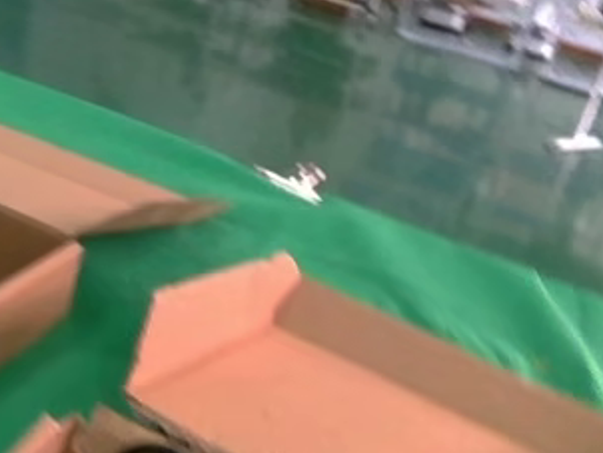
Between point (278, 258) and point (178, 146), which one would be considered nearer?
point (278, 258)

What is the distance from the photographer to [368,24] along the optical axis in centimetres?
501.2

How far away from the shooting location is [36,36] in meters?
3.394

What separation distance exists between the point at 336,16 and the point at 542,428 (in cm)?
479.1

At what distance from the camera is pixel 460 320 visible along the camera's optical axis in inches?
23.97

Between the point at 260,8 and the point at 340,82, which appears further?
the point at 260,8

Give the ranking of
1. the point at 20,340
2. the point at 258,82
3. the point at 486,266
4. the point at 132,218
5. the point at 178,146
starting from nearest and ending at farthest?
the point at 20,340
the point at 132,218
the point at 486,266
the point at 178,146
the point at 258,82

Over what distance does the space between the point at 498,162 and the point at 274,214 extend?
9.099ft

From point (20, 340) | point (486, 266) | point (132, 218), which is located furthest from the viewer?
point (486, 266)

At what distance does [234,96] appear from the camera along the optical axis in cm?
333.6

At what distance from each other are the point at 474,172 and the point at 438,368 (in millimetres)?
2726

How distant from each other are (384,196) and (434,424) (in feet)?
7.624

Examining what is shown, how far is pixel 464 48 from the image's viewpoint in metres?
5.035

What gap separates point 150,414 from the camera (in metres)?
0.383

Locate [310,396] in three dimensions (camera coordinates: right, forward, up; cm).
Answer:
(0.5, 46.0, -10.0)

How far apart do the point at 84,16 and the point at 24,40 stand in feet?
2.017

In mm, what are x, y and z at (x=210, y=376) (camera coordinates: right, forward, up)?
(-52, 443, -85)

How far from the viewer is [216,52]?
12.538 feet

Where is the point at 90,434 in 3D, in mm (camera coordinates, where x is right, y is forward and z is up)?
(-100, 364, -99)

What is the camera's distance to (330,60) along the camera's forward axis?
4.150 metres

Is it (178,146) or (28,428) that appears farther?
(178,146)

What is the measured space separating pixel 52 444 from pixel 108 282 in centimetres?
21.6

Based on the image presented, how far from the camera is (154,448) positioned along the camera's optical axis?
1.146ft
